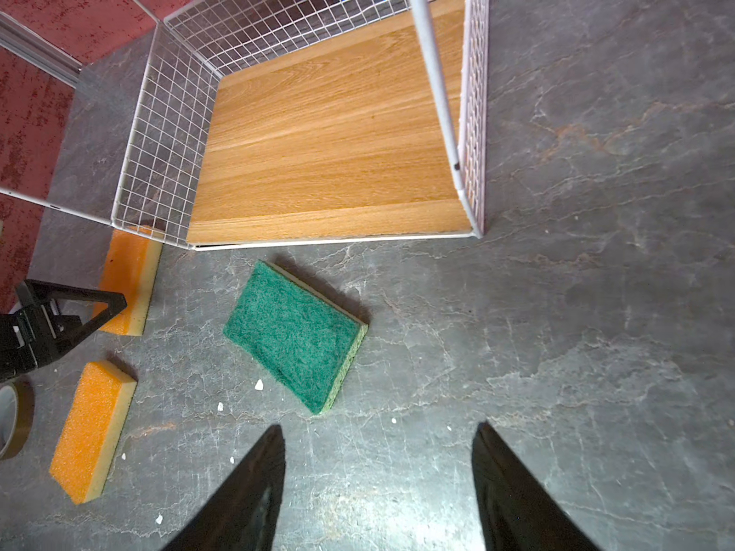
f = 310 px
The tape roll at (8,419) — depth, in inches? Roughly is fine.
17 inches
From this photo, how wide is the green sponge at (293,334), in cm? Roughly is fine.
7 centimetres
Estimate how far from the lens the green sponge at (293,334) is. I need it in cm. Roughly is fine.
24 centimetres
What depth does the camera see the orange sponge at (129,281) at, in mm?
347 millimetres
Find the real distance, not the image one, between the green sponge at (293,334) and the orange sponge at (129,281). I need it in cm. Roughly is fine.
24 centimetres
